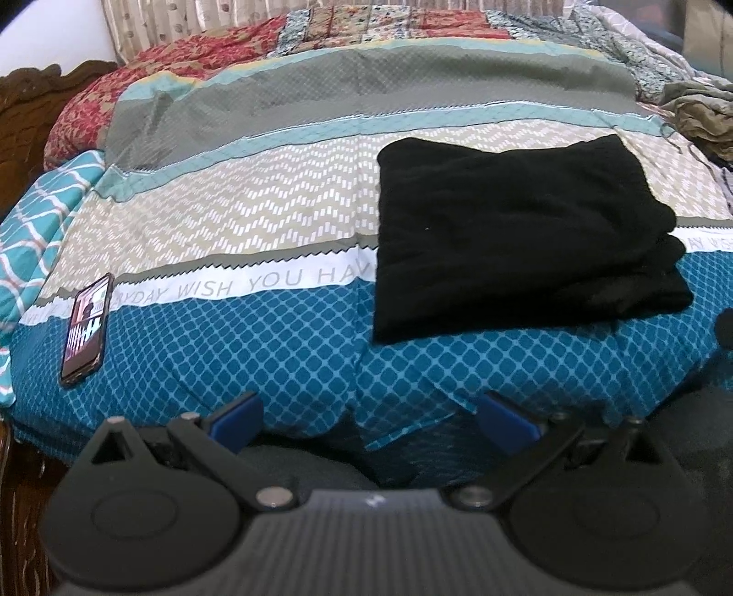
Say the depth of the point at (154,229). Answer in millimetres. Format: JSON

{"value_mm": 392}

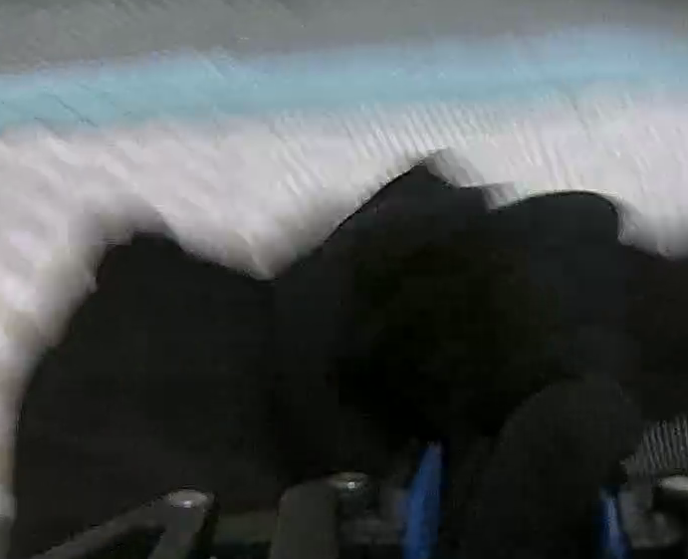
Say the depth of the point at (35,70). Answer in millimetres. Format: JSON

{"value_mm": 488}

